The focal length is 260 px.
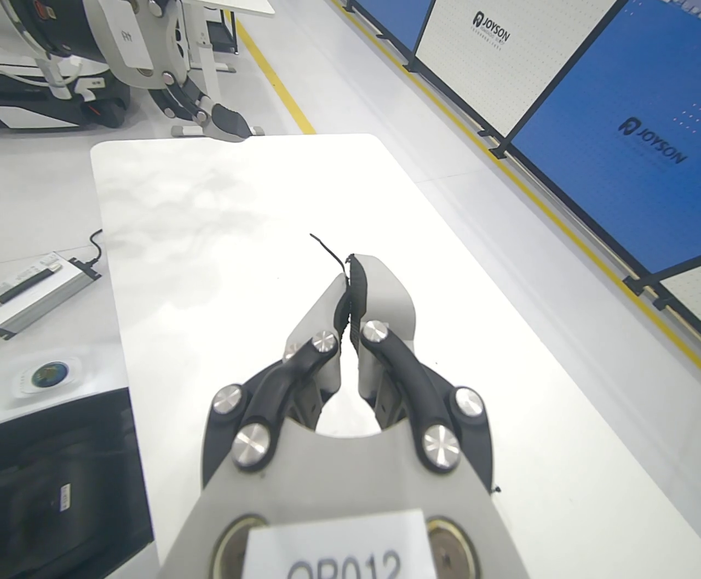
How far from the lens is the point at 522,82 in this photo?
1869 mm

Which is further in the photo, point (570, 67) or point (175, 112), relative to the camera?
point (570, 67)

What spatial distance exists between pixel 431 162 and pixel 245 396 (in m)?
2.059

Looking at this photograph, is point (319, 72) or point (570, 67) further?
point (319, 72)

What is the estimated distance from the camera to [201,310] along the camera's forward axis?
0.321 meters

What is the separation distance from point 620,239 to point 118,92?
10.140 ft

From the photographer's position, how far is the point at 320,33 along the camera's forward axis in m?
2.439

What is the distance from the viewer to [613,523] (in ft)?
1.076

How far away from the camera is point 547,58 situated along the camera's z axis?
5.622ft

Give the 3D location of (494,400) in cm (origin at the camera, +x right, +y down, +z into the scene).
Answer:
(21.1, 18.8, 37.2)

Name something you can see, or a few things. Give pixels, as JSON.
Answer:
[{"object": "zip tie", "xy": [328, 250]}]

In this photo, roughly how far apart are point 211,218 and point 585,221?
2406mm

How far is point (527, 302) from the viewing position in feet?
4.608

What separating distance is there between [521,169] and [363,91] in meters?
1.483

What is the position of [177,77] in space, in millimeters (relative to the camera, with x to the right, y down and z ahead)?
(-157, -175, 214)

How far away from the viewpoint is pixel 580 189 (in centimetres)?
178.0

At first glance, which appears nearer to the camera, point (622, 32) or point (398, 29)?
point (622, 32)

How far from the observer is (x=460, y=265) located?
49.6 centimetres
